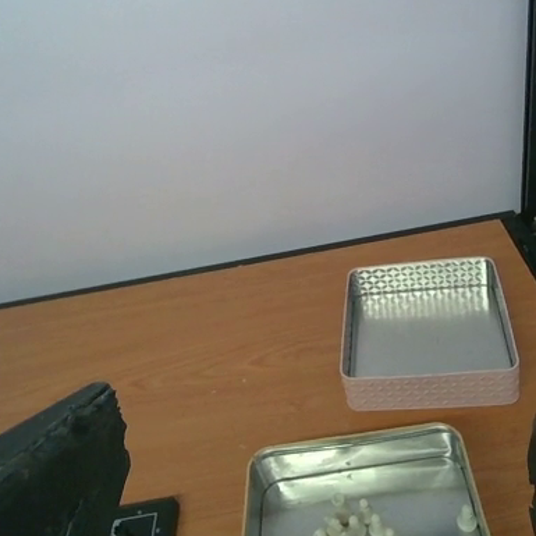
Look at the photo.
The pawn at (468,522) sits 0.41 m from the gripper's fingertips.
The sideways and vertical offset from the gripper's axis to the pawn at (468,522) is 0.11 m to the right and 0.34 m down.
